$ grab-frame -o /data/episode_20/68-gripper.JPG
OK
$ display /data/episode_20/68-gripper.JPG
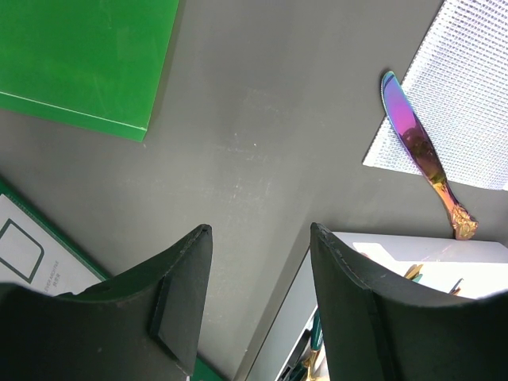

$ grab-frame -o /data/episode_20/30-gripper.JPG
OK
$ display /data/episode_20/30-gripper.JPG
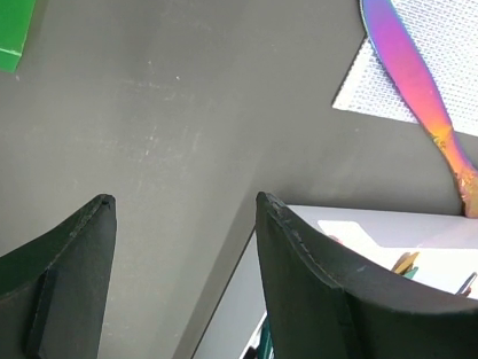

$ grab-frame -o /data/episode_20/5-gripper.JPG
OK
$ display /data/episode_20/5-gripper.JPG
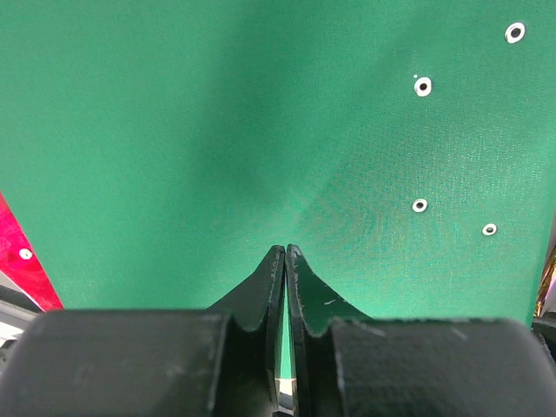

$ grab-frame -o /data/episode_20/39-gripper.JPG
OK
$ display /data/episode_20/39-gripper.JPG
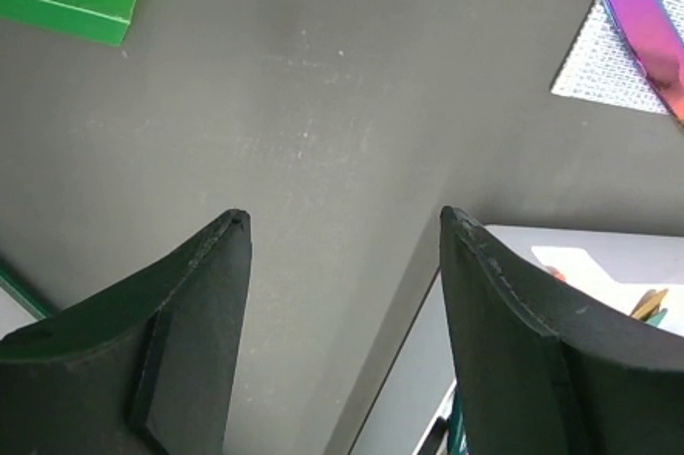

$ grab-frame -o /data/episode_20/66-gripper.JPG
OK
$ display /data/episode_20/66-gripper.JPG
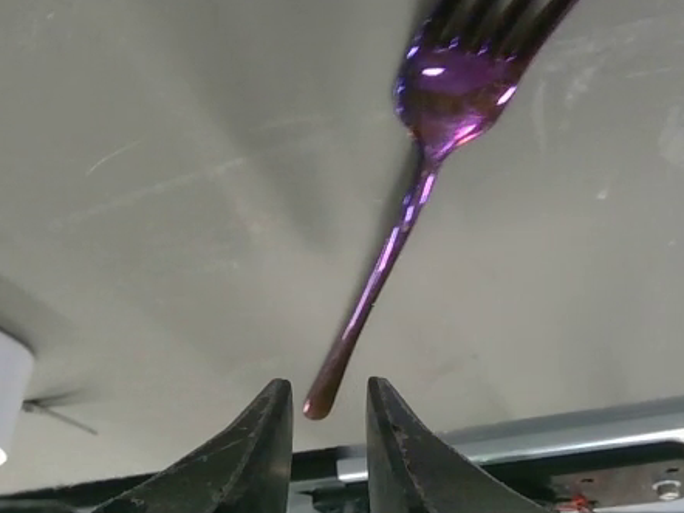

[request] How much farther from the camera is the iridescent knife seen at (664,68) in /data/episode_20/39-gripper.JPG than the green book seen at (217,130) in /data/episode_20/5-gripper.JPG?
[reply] 77 mm
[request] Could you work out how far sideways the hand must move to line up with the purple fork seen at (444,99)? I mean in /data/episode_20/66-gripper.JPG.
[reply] 24 mm to the right
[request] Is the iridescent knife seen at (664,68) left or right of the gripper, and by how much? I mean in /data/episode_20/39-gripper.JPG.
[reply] 125 mm to the right
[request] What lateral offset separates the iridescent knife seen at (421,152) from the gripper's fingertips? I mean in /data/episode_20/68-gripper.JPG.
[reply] 123 mm to the right
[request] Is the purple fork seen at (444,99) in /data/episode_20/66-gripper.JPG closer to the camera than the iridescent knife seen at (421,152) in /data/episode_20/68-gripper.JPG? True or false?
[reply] true
